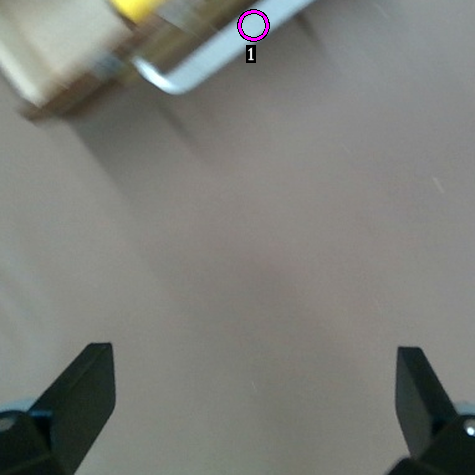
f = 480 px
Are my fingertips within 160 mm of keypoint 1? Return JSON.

{"estimate": false}

